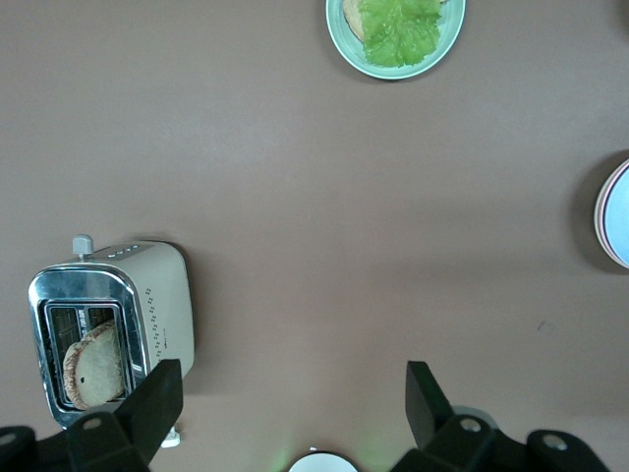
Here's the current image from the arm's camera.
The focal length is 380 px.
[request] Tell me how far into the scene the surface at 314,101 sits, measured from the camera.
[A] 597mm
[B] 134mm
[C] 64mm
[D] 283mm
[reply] A
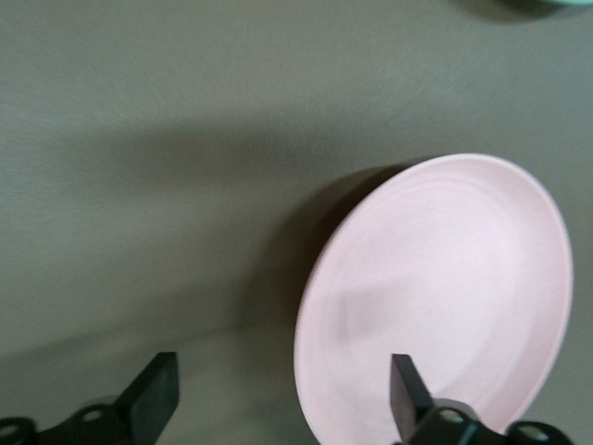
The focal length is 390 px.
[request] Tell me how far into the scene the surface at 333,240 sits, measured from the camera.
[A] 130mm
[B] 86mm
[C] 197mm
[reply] C
